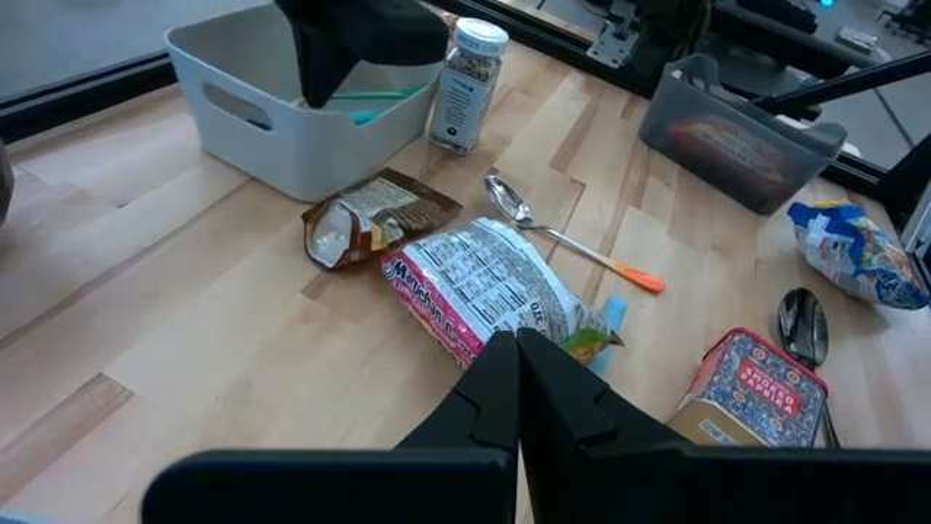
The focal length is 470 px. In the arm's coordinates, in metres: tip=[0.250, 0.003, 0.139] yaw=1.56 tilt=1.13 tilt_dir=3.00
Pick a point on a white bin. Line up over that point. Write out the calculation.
White bin: pixel (262, 95)
Where the gripper would land: below the picture
Error right in the picture ≈ -0.123 m
Error up in the picture ≈ 0.217 m
Picture right, in the arm's axes = (cos(yaw), sin(yaw)) = (cos(1.56), sin(1.56)) = (0.011, 1.000)
Picture up, in the arm's axes = (-sin(yaw), cos(yaw)) = (-1.000, 0.011)
Move = error right × picture right + error up × picture up = -0.123 × (0.011, 1.000) + 0.217 × (-1.000, 0.011) = (-0.218, -0.121) m
Target = tip + move = (0.250, 0.003) + (-0.218, -0.121) = (0.032, -0.118) m
Distance to move = √((-0.218)² + (-0.121)²) = 0.249 m
Lined up before moving (within 0.02 m)? 0.249 ≥ 0.02, so no
